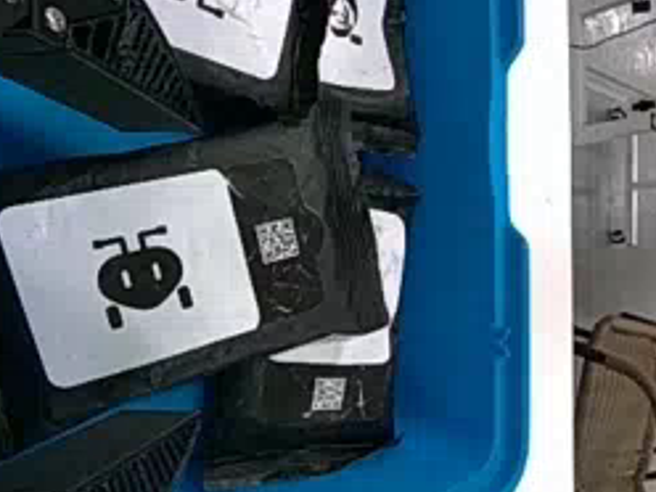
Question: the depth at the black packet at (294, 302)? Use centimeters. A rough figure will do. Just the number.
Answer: 22

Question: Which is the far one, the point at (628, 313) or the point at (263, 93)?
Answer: point at (628, 313)

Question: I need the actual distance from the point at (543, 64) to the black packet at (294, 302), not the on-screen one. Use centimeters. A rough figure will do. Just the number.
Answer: 30

